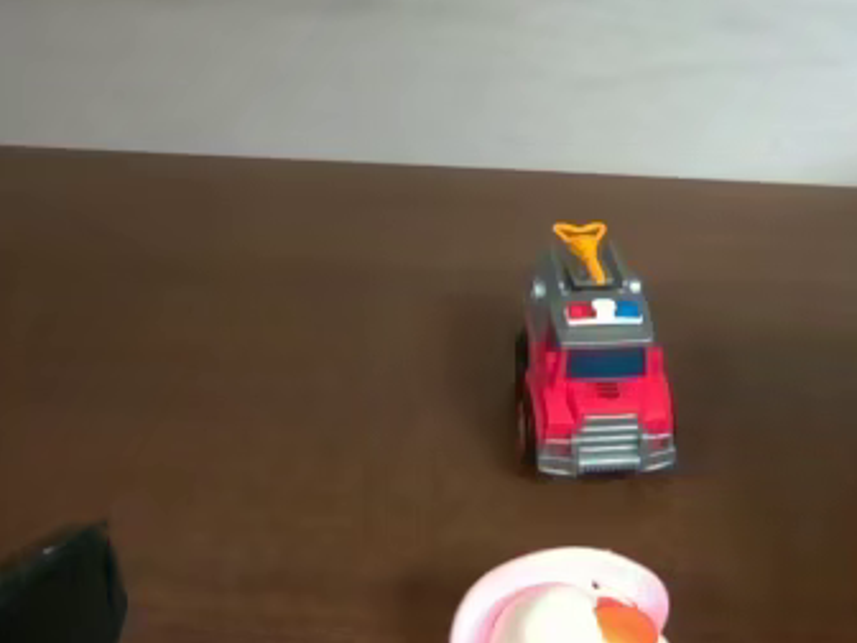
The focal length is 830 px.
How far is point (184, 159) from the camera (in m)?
0.638
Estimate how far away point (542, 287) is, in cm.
36.8
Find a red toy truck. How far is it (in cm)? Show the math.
Position in the image: (593, 386)
Opposite edges: (582, 229), (598, 471)
Size in pixels = √((598 - 582)² + (471 - 229)²) = 243 px
Actual size ≈ 10.8 cm
Depth = focal length · actual size / size in pixels = 830 · 10.8 / 243 = 36.9 cm
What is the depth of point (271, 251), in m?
0.513
